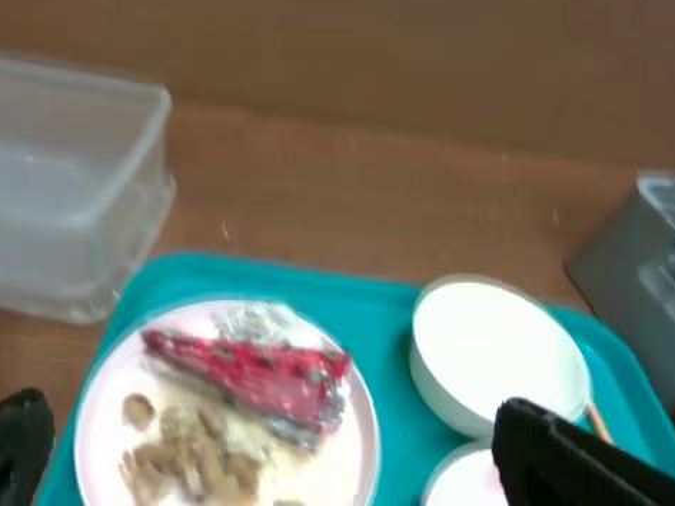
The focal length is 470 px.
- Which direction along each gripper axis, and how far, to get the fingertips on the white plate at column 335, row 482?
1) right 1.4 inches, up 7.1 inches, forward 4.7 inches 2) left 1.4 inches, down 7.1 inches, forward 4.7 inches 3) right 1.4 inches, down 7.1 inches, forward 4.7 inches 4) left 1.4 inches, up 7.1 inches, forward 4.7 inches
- 3
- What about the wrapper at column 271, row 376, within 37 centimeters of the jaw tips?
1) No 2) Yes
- 2
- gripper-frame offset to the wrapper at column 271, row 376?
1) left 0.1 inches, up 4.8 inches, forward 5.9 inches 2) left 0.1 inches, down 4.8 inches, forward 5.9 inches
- 2
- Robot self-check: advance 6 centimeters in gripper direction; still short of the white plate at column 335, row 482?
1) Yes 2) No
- 1
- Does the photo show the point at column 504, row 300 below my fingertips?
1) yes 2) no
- 2
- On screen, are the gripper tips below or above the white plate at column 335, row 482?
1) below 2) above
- 2
